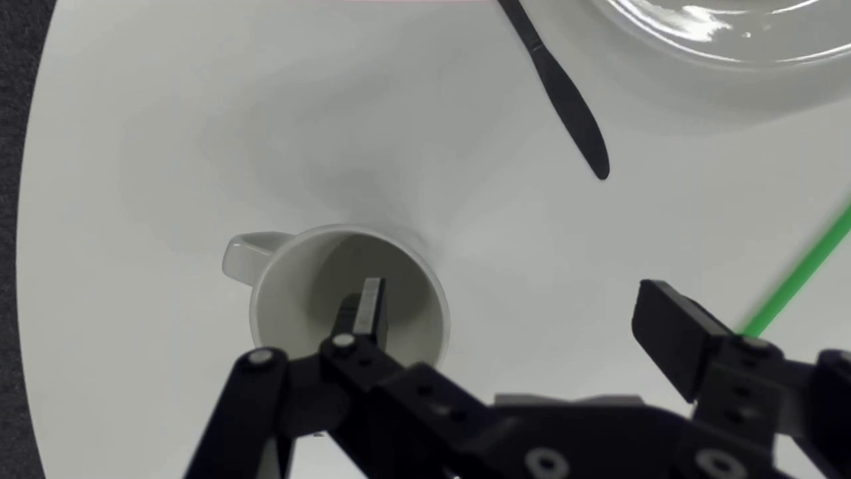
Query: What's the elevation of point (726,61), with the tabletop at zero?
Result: 1.6 cm
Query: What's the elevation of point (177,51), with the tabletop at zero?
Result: 0.0 cm
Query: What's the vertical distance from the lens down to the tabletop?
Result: 30.6 cm
